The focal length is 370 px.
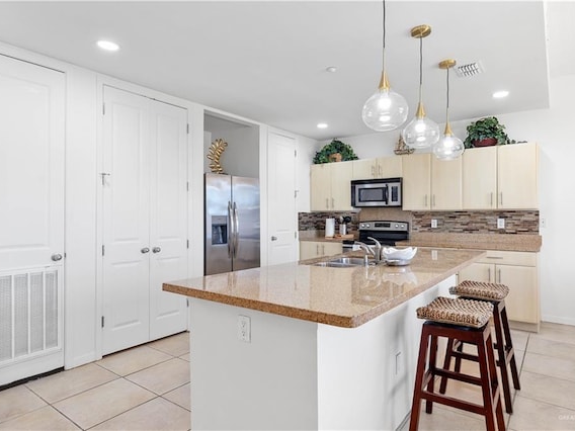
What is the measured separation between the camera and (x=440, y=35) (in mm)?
2471

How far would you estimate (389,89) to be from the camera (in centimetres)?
206

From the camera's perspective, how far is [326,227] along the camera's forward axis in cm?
573

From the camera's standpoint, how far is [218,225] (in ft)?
13.7

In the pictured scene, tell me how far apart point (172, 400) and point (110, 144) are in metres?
2.14

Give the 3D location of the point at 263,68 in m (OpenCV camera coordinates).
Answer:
(-0.19, -1.20, 3.06)

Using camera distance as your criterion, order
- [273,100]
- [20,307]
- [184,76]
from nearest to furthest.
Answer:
[20,307] < [184,76] < [273,100]

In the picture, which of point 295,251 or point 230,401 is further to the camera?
point 295,251

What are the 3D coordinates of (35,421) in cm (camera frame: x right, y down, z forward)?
(-149, 122, 223)

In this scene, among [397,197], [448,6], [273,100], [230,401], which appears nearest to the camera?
[230,401]

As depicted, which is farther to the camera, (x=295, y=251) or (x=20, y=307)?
(x=295, y=251)

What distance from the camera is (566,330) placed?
3865 mm

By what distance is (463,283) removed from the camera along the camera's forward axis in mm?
2678

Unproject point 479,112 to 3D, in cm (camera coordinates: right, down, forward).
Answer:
(226, -121, 437)

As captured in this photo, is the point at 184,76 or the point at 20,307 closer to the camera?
the point at 20,307

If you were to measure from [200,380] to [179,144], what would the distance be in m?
2.60

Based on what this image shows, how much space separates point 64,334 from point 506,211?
15.3ft

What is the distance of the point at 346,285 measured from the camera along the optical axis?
1758 mm

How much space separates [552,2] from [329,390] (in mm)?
3132

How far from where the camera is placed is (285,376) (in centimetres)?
150

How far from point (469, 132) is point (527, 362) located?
8.59 ft

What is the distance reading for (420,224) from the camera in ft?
16.5

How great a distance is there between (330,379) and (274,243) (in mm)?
3596
